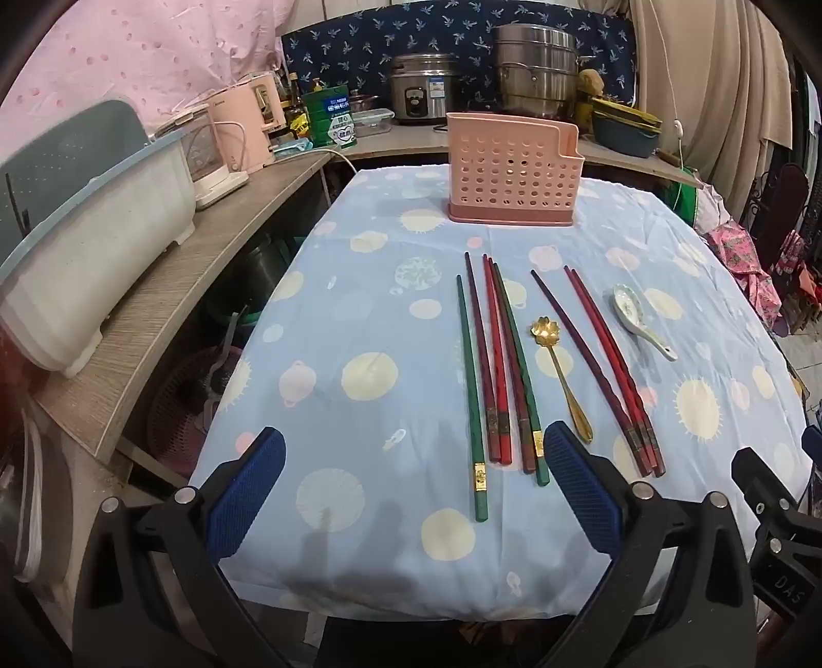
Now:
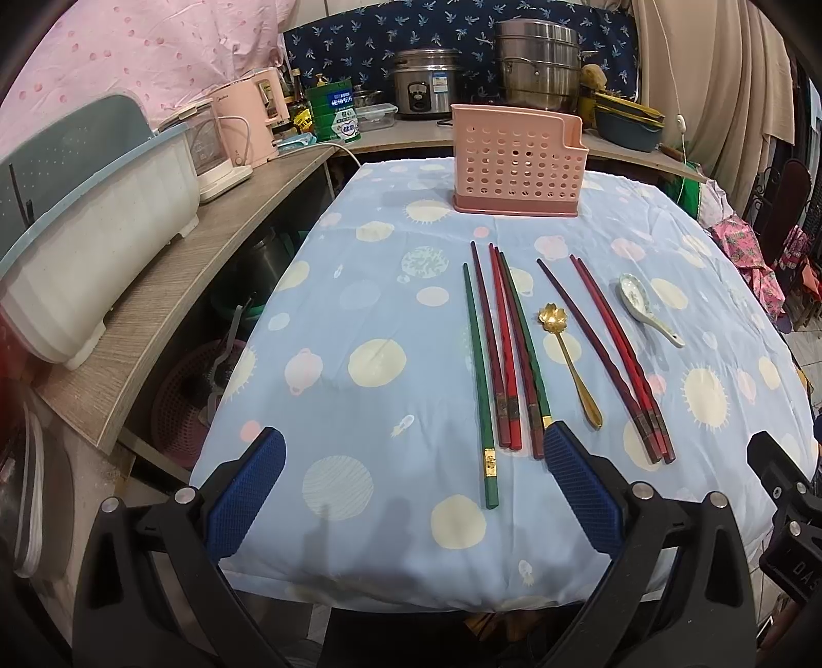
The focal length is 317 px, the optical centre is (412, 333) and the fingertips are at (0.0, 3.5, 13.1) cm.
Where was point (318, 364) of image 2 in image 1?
[312, 377]
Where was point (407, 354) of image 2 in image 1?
[399, 367]
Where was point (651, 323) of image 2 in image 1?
[644, 335]
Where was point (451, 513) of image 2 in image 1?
[441, 525]
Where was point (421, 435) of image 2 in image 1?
[412, 449]
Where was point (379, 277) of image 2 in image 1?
[373, 288]
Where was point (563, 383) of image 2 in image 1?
[554, 396]
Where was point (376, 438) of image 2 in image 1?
[369, 450]
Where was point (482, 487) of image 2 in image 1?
[471, 500]
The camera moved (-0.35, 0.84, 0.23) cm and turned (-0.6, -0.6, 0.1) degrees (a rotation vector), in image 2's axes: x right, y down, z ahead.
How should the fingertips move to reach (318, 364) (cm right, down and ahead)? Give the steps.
In image 1: (312, 377)
Lens distortion: small
With the camera's turn undone = (312, 377) rotated by (0.6, 0.6, -0.1) degrees = (316, 374)
Parallax in y = 374 - 364 = 10 px
Pixels from centre = 374 - 333 = 41 px
Depth = (focal length * move down - pixels from centre * move ahead) / parallax = (317 * 0.84 - 41 * 0.23) / 10 = (266.28 - 9.43) / 10 = 256.85 / 10 = 25.7 cm
Right of the camera ~ -7.8 cm
Down from the camera ~ 2.6 cm
From the fingertips = (right, down, depth) - fingertips = (-7.8, 2.6, 25.7) - (0.0, 3.5, 13.1) = (-7.8, -0.9, 12.6) cm
Would the fingertips close on that exact spot? no
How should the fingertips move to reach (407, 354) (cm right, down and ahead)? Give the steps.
In image 1: (399, 367)
Lens distortion: small
With the camera's turn undone = (399, 367) rotated by (0.6, 0.6, -0.1) degrees = (402, 364)
Parallax in y = 364 - 354 = 10 px
Pixels from centre = 364 - 333 = 31 px
Depth = (focal length * move down - pixels from centre * move ahead) / parallax = (317 * 0.84 - 31 * 0.23) / 10 = (266.28 - 7.13) / 10 = 259.15 / 10 = 25.9 cm
Right of the camera = (x - centre x) * depth / focal length = (407 - 412) * 25.9 / 317 = -0.4 cm
Down from the camera = (y - centre y) * depth / focal length = (354 - 333) * 25.9 / 317 = 1.7 cm
From the fingertips = (right, down, depth) - fingertips = (-0.4, 1.7, 25.9) - (0.0, 3.5, 13.1) = (-0.4, -1.8, 12.8) cm
Would the fingertips close on that exact spot? no
